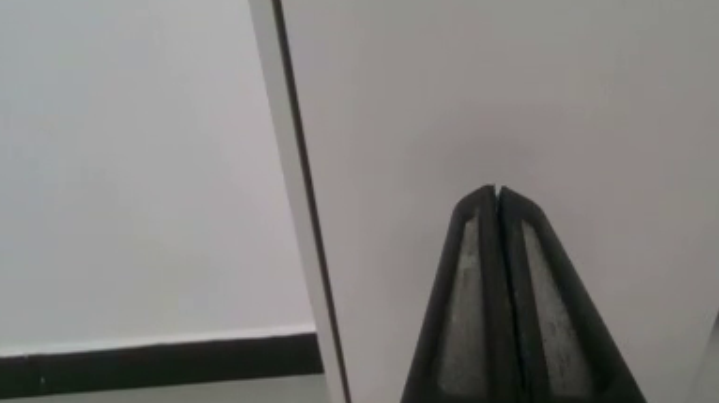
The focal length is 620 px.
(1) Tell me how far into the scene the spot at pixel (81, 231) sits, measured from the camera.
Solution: About 63.7 centimeters
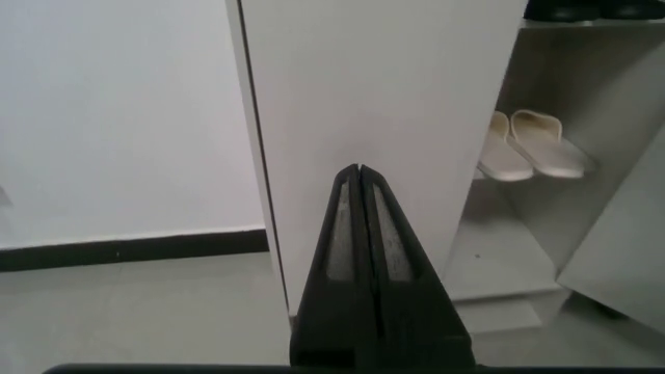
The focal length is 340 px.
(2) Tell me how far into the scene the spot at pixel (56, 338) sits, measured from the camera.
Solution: About 64.4 centimeters
